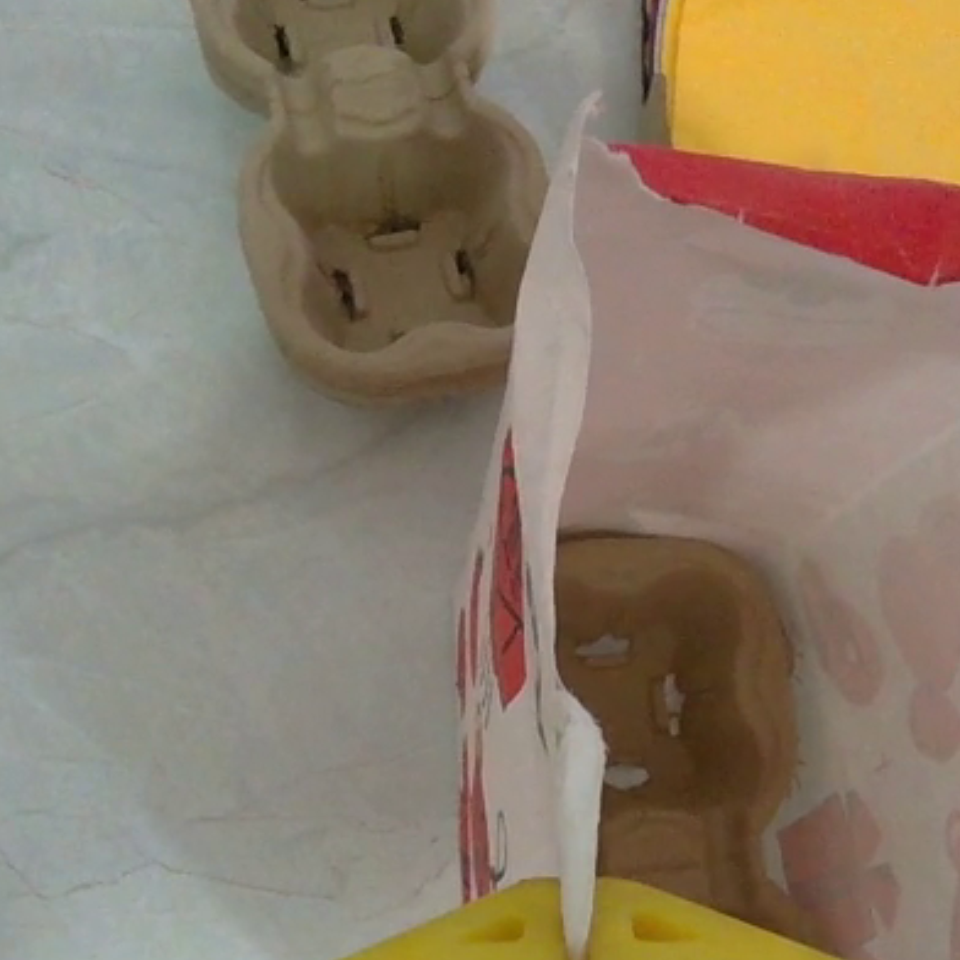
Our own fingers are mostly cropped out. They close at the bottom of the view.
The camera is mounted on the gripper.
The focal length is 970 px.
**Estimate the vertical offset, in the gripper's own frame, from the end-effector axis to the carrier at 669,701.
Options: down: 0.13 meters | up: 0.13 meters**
down: 0.13 meters

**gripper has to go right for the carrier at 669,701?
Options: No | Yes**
Yes

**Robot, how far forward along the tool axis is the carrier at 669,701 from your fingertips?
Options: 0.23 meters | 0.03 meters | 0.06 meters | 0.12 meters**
0.23 meters

